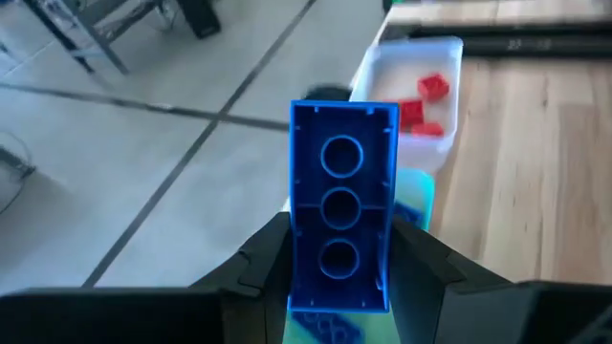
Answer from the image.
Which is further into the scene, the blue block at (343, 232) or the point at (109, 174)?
The point at (109, 174).
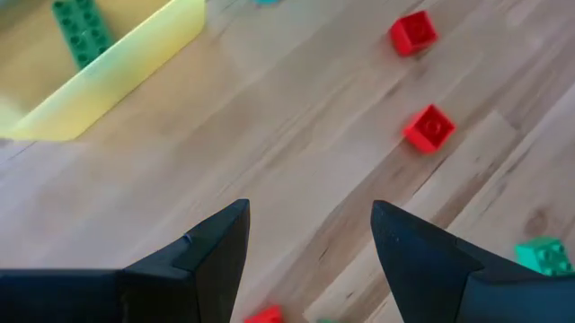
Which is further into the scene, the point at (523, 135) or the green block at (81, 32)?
The point at (523, 135).
